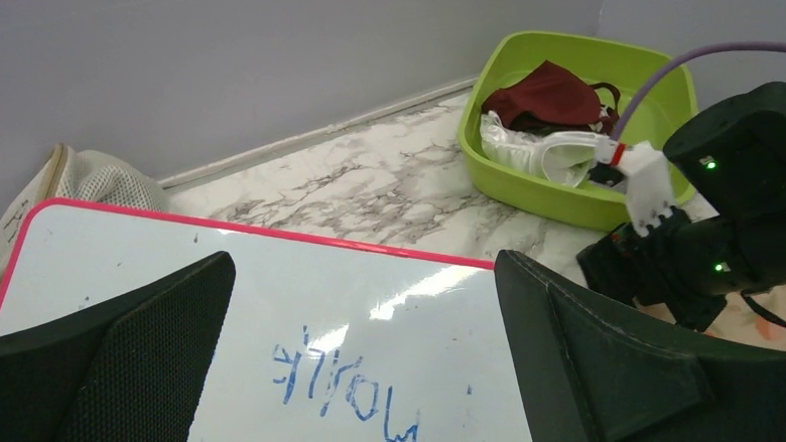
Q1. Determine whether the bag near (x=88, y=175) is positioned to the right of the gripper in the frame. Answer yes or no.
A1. no

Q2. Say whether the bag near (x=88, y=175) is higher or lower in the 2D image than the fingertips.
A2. The bag near (x=88, y=175) is higher in the 2D image.

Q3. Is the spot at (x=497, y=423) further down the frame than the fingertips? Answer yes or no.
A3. Yes.

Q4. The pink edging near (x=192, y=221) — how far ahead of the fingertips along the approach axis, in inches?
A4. About 4.9 inches, forward only.

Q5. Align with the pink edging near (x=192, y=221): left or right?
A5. left

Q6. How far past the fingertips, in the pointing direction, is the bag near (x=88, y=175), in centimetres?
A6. Around 24.1 centimetres to go.

